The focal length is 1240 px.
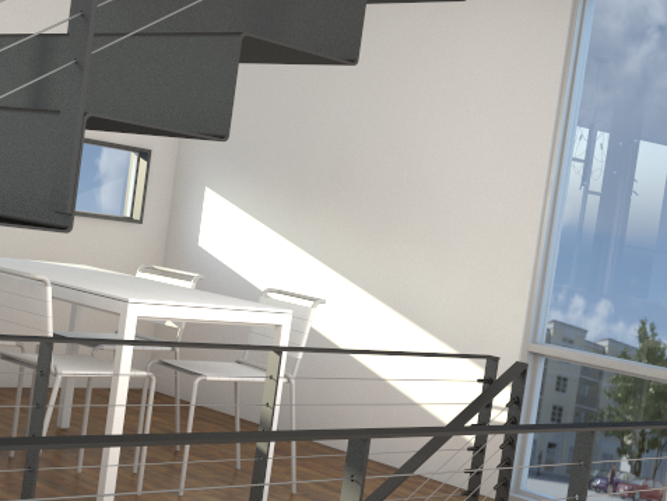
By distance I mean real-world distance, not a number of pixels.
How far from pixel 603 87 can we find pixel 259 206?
212cm

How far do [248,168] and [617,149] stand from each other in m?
2.26

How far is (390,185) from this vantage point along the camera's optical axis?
5.83 metres

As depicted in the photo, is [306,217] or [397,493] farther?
[306,217]

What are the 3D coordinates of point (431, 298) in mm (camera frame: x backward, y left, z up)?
(-5580, -442, -218)

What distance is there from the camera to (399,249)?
575 centimetres

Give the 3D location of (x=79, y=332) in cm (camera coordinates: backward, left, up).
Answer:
(-544, 108, -35)

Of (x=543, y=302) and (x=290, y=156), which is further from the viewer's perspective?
(x=290, y=156)

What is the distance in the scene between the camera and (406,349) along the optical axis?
566 centimetres

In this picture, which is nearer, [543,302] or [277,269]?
[543,302]

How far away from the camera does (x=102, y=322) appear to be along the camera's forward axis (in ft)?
22.5

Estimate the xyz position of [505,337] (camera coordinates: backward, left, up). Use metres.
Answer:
(-5.25, -0.73, -0.37)

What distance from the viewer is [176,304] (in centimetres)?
421

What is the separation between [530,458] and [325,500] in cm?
97

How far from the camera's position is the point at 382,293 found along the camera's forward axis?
19.1 ft

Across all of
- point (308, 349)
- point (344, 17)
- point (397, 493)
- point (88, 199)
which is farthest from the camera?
point (88, 199)

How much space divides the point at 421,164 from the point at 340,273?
2.32 feet

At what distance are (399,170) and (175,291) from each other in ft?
4.96

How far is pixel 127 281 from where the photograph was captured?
4.88m

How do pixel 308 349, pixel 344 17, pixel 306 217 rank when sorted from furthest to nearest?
pixel 306 217 > pixel 308 349 > pixel 344 17

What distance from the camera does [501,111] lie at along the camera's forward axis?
17.6 ft

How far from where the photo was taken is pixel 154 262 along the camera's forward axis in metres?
7.04

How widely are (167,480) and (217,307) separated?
0.86 metres
